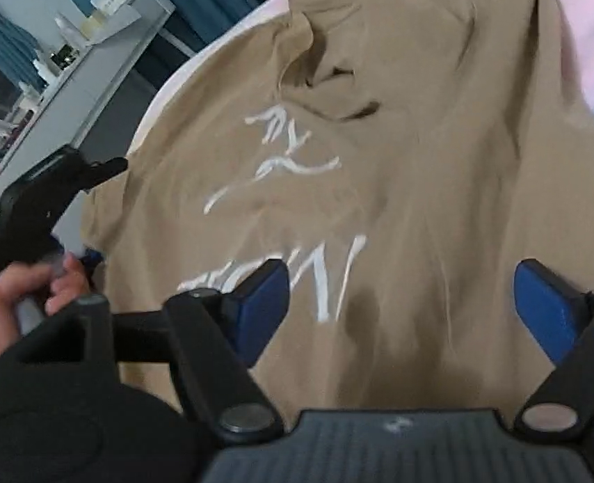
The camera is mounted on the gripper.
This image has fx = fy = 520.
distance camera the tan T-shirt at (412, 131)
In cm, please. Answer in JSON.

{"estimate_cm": 26.4}

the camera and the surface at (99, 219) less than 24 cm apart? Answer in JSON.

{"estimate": false}

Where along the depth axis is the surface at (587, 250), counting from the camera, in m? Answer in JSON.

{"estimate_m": 0.158}

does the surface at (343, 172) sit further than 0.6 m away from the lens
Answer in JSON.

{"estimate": false}

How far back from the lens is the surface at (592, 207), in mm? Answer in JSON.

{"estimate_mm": 162}

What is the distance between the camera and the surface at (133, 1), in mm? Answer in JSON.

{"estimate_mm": 1597}

